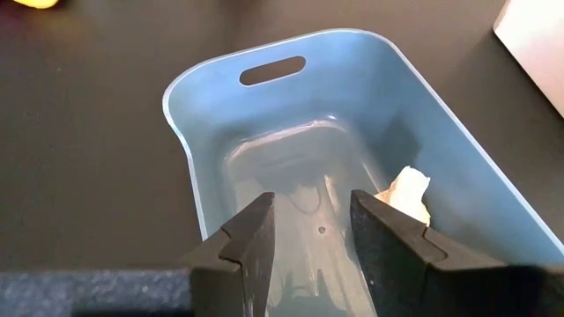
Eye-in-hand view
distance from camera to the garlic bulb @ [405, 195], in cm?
15.0
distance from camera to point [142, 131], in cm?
25.1
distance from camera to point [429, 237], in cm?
6.6
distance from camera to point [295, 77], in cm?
20.4
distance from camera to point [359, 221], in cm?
9.0
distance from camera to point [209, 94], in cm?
19.0
